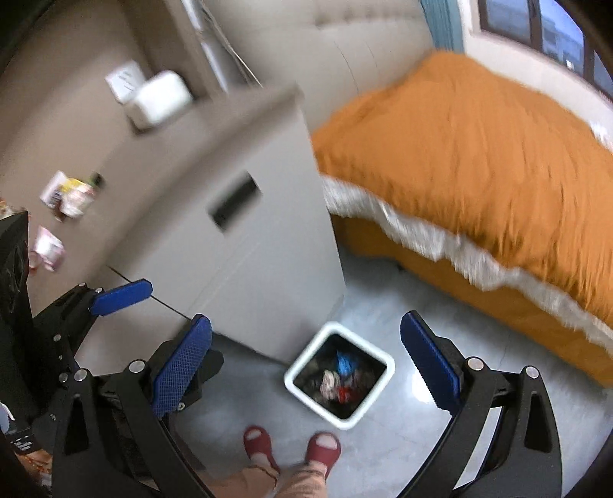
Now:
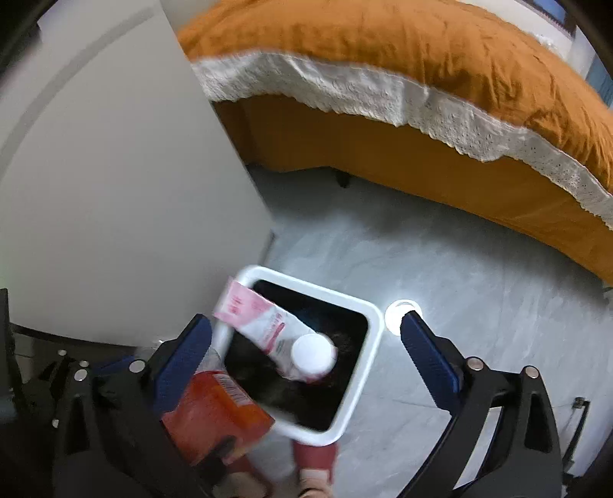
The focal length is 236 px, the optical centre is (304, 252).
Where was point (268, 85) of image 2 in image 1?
[366, 215]
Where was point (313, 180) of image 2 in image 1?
[380, 261]
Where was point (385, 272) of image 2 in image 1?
hidden
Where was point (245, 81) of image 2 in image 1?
[352, 207]
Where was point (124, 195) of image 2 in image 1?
[284, 277]
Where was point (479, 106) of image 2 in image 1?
[490, 253]
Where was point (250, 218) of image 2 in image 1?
[334, 287]
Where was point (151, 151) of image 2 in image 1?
[300, 257]
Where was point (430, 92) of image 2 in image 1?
[461, 241]
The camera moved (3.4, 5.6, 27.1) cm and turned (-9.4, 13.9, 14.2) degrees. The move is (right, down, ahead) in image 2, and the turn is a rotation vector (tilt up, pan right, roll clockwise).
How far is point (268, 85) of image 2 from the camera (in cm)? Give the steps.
In image 1: (366, 215)
Lens distortion: too large to triangulate
Depth ≈ 31.1 cm
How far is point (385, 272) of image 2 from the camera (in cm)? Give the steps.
In image 1: hidden, so can't triangulate
Depth ≈ 59.4 cm
